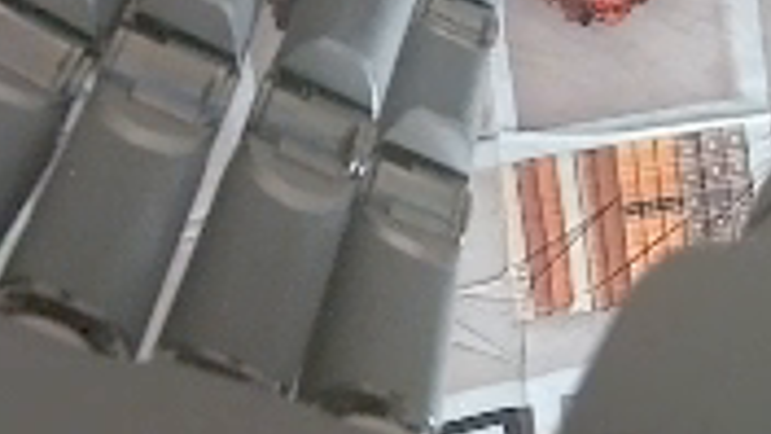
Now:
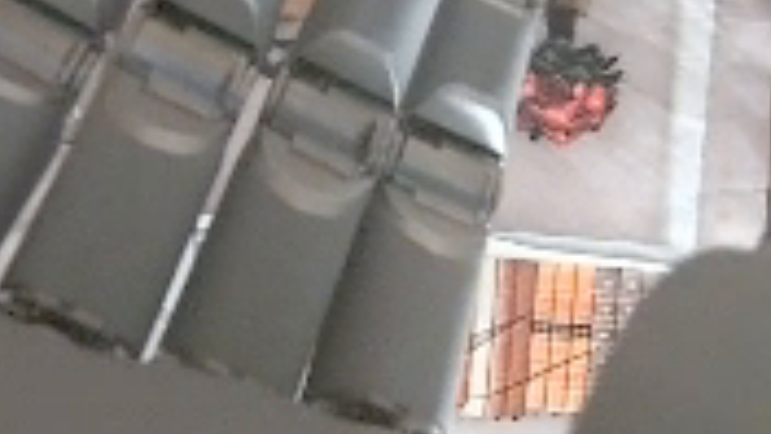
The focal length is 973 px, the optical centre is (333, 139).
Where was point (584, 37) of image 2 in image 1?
out of view
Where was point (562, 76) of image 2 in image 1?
out of view
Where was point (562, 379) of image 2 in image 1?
[661, 254]
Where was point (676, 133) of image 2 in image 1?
out of view
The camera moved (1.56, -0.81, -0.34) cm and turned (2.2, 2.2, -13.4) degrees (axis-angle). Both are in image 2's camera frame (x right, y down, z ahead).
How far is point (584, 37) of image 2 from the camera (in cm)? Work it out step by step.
In image 1: out of view, so can't triangulate
Estimated depth ≈ 68.0 cm
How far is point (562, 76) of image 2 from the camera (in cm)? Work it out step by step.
In image 1: out of view, so can't triangulate
Estimated depth ≈ 67.9 cm
